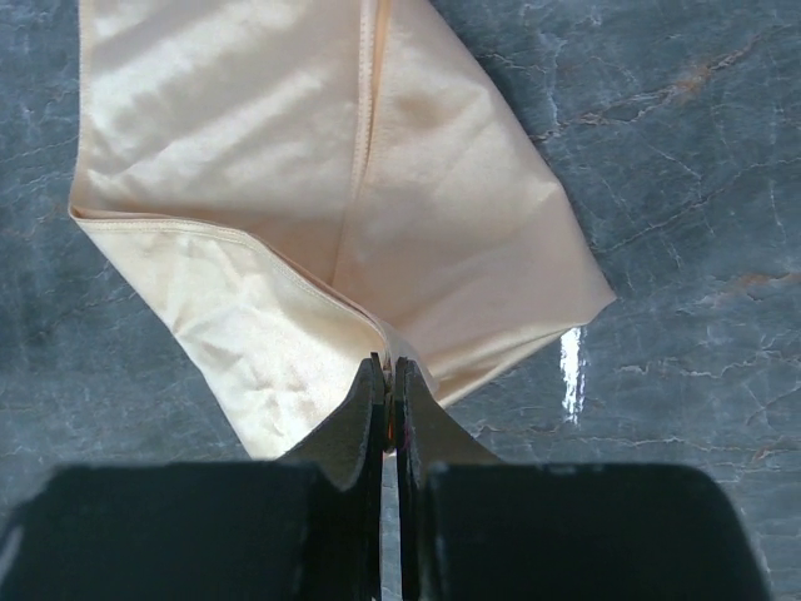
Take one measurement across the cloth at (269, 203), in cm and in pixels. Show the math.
True span ~ 23.6 cm
Endpoints: (139, 292), (476, 65)
Span in pixels = sqrt((476 - 139)**2 + (292 - 65)**2) = 406 px
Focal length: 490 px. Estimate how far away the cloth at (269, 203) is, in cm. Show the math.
Distance from the camera = focal length * true span / span in pixels = 490 * 23.6 / 406 = 28.5 cm
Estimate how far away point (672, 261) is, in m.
0.240
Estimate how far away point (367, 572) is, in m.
0.065
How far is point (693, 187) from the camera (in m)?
0.232
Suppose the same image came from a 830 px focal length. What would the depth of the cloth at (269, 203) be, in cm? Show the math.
Distance from the camera = focal length * true span / span in pixels = 830 * 23.6 / 406 = 48.2 cm
